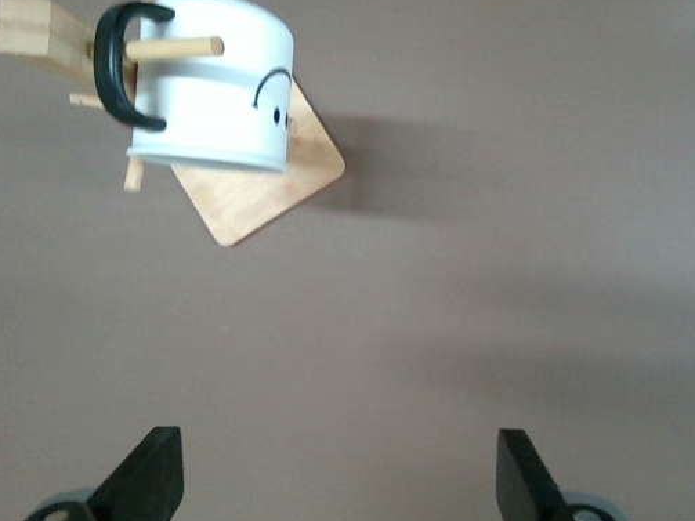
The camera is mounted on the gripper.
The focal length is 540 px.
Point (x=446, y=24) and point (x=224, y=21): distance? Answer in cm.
33.5 centimetres
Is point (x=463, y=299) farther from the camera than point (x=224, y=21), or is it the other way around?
Point (x=463, y=299)
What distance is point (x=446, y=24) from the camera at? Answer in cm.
54.8 centimetres
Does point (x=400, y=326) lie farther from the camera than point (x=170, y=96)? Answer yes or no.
Yes
